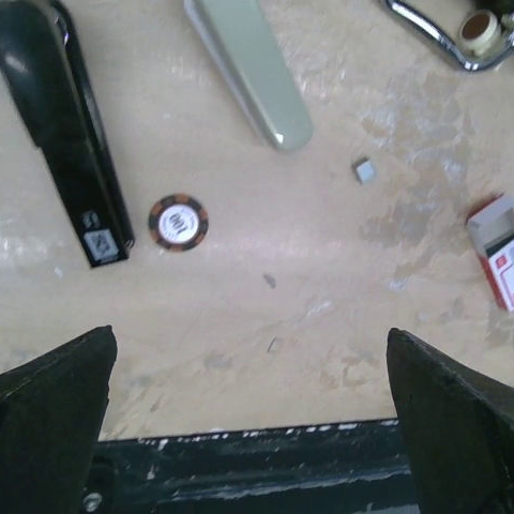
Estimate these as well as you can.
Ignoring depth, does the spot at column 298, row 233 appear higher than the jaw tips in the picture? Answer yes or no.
Yes.
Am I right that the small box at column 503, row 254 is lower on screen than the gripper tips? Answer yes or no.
No.
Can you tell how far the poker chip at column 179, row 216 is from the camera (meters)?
The distance from the camera to the poker chip at column 179, row 216 is 0.309 meters.
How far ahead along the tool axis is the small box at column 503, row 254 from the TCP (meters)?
The approach-axis offset between the TCP and the small box at column 503, row 254 is 0.181 meters.
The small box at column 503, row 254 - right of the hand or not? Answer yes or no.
yes
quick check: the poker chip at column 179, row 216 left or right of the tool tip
With the gripper as reference, the poker chip at column 179, row 216 sits to the left.
